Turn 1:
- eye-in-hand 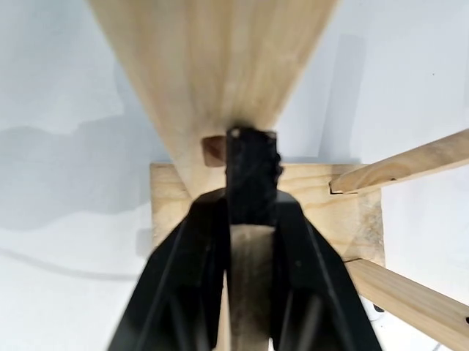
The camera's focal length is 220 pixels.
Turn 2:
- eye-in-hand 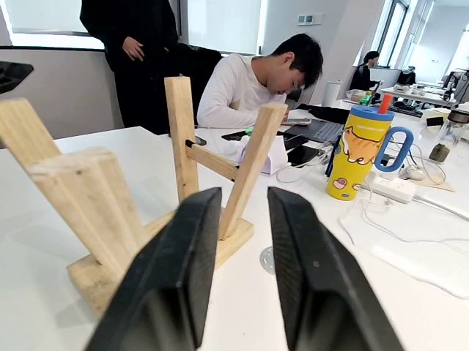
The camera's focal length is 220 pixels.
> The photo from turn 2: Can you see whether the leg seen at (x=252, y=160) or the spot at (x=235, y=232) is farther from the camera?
spot at (x=235, y=232)
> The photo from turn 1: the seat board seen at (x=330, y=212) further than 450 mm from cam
No
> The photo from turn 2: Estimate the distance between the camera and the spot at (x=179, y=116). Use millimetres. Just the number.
288
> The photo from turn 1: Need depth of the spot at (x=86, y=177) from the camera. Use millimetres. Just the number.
175
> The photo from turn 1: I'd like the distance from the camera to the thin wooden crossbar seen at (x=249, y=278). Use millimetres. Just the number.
66
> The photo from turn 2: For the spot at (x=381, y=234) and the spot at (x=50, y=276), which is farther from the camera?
spot at (x=381, y=234)
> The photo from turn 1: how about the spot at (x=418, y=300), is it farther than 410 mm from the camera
No
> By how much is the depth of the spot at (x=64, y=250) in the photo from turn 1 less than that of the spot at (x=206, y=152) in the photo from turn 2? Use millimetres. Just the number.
122
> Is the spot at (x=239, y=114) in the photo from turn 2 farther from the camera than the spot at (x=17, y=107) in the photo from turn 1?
Yes
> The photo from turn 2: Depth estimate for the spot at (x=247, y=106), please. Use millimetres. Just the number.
1067
